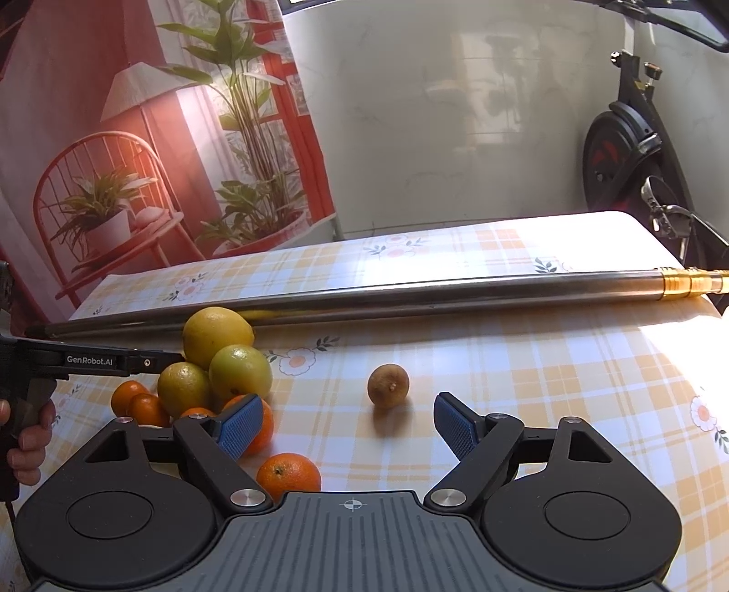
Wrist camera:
How wide is the brown fruit at (388, 385) from the gripper's point of view?
[a] 0.5 centimetres
[b] 1.5 centimetres
[c] 0.8 centimetres
[d] 2.6 centimetres
[d] 2.6 centimetres
How far back from the lens is the tangerine at (145, 408)?
[a] 42.7 centimetres
[b] 80.4 centimetres
[c] 22.7 centimetres
[c] 22.7 centimetres
Next, the distance between the tangerine at (145, 408) and the lemon at (213, 327).
[a] 85.0 centimetres
[b] 8.8 centimetres
[c] 18.7 centimetres
[d] 39.8 centimetres
[b] 8.8 centimetres
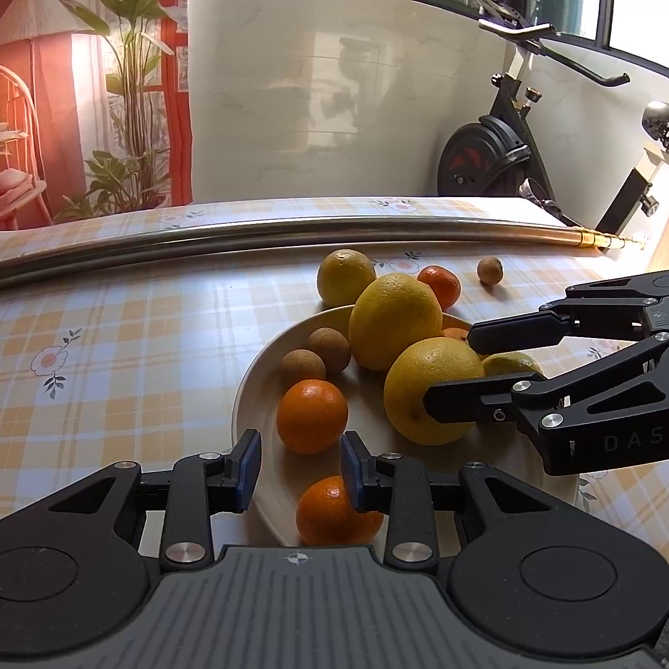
How wide is the small round brown fruit at (327, 342) from the gripper's point of view (cm)?
1.9 centimetres
How far back from the lens is the exercise bike at (492, 156)?
[a] 106.3 centimetres
[b] 65.1 centimetres
[c] 283.2 centimetres
[d] 173.5 centimetres
[a] 106.3 centimetres
Next, the distance between the exercise bike at (492, 156) and the small round brown fruit at (327, 342).
[a] 122.9 centimetres
[b] 71.9 centimetres
[c] 42.1 centimetres
[a] 122.9 centimetres
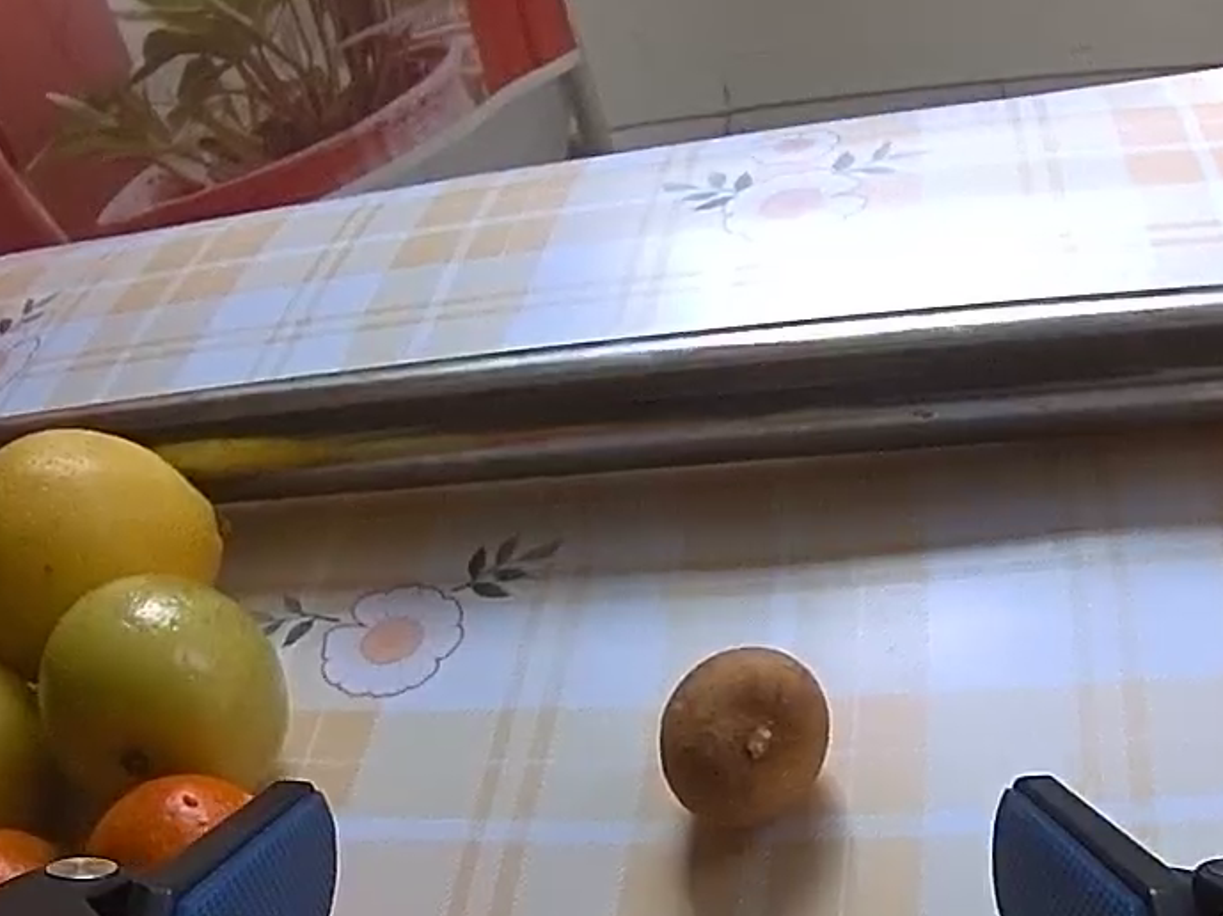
How far back from the lens is the brown fruit at (741, 734)?
[a] 28.9 centimetres
[b] 20.2 centimetres
[b] 20.2 centimetres
Next, the distance between the lemon at (50, 517) and the brown fruit at (741, 734).
[a] 31.8 centimetres
[b] 6.6 centimetres
[c] 14.5 centimetres
[d] 3.0 centimetres
[c] 14.5 centimetres
